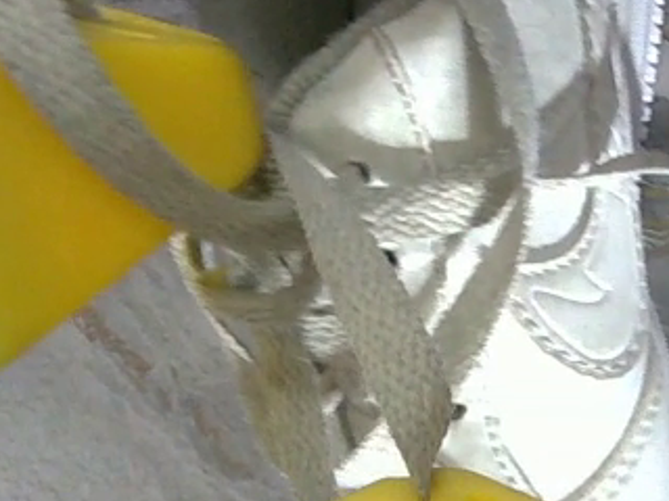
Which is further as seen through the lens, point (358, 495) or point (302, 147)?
point (302, 147)

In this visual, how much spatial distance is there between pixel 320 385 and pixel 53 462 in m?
0.22

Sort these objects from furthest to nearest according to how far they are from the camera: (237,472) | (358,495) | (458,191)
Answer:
(237,472)
(458,191)
(358,495)

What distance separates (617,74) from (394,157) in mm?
59

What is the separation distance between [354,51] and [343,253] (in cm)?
3.4

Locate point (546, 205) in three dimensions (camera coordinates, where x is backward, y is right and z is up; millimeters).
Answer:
(-122, 32, 7)

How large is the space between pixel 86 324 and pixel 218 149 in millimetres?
222

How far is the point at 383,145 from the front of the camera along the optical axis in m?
0.11

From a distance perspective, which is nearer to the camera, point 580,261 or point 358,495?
point 358,495

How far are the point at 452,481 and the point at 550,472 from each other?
0.141ft

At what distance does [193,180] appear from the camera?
0.09m

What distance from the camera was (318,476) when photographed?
0.12 metres

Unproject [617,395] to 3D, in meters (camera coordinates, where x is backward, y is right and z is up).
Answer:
(-0.132, 0.047, -0.024)

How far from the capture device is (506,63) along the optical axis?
4.39 inches

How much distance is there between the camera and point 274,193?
101 mm

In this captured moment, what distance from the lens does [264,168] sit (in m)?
0.10

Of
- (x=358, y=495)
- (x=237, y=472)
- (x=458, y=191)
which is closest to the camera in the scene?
(x=358, y=495)

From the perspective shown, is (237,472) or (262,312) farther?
(237,472)

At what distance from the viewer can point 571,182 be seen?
123mm

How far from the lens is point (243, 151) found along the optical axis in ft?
0.32

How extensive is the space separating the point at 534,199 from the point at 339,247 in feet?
0.14

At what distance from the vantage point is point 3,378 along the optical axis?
0.33 m

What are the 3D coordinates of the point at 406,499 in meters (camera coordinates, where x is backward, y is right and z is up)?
(-0.085, 0.008, -0.026)
